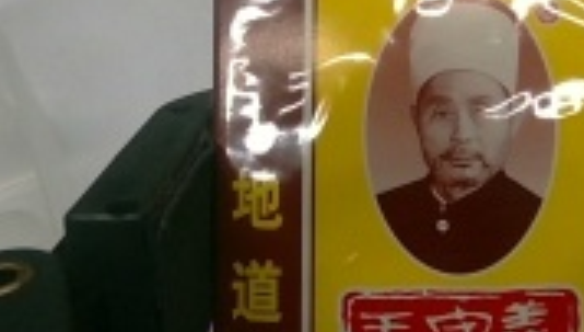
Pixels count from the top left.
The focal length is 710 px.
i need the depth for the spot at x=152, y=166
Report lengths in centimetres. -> 7.3 cm.
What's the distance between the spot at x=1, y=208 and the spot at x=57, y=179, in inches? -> 0.8 in.
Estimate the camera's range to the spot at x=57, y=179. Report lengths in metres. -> 0.257 m.
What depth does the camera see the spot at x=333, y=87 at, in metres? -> 0.076 m.
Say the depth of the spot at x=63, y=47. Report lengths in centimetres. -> 28.4 cm.
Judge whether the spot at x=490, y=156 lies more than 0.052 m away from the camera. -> Yes.
